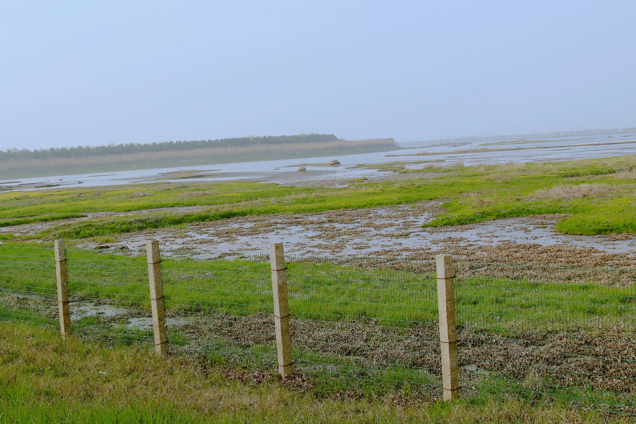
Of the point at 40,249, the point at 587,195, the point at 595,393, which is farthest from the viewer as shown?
the point at 587,195

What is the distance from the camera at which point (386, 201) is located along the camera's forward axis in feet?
129

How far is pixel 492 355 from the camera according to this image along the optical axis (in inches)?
339

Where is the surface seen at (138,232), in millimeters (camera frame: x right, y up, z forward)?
(-10293, -1181, 31279)

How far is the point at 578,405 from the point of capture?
663 centimetres

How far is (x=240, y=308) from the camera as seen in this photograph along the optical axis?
39.9 ft

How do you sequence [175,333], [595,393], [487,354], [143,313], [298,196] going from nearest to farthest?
[595,393] → [487,354] → [175,333] → [143,313] → [298,196]

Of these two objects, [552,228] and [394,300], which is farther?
[552,228]

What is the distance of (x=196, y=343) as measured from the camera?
31.7 feet

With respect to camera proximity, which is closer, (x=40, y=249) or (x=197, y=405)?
(x=197, y=405)

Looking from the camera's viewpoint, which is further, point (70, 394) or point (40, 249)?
point (40, 249)

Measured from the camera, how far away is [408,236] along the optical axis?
78.9 ft

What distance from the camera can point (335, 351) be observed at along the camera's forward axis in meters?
9.08

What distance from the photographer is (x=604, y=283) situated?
12.1m

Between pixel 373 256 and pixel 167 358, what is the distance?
11.3m

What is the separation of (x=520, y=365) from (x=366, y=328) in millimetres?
2898

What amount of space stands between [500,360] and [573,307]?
2.82 metres

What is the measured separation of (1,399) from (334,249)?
54.3ft

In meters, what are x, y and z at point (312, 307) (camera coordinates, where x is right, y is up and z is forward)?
(-0.12, -1.99, 11.55)

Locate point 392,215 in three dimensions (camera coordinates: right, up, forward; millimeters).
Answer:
(4326, -204, 32405)

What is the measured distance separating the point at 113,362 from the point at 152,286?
1.31 meters

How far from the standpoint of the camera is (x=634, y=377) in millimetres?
7486

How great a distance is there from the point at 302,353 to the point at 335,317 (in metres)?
2.00
